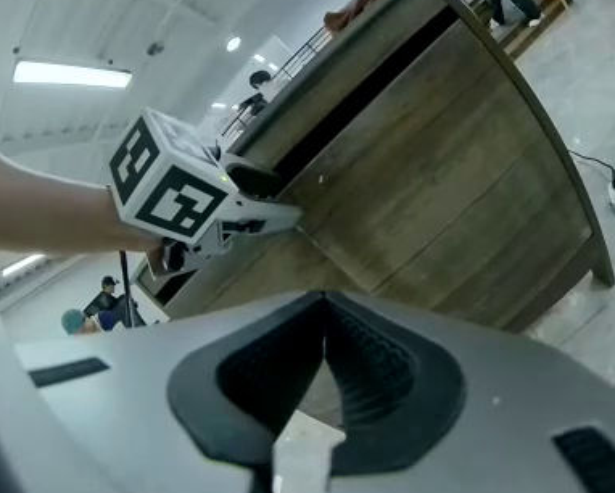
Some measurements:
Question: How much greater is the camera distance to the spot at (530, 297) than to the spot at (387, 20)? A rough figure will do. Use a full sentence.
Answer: The distance from the camera to the spot at (530, 297) minus the distance to the spot at (387, 20) comes out to 162 millimetres.

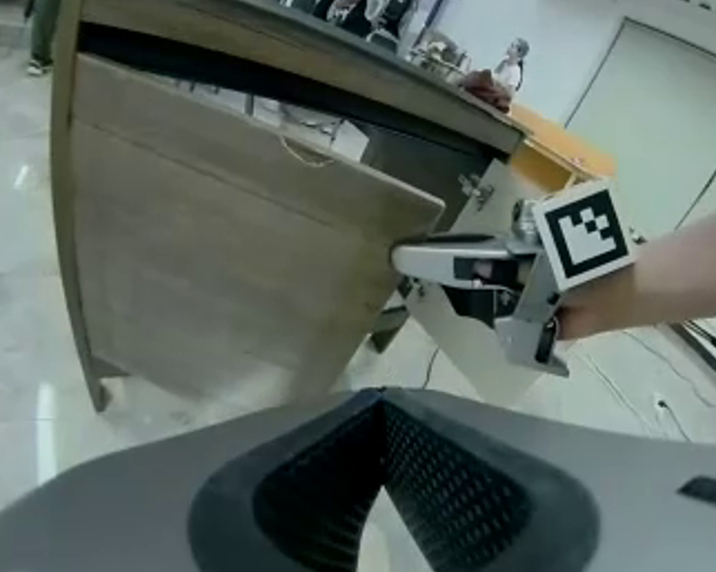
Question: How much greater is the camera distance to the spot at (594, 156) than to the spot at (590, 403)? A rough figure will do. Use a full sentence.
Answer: The distance from the camera to the spot at (594, 156) minus the distance to the spot at (590, 403) comes out to 1410 millimetres.

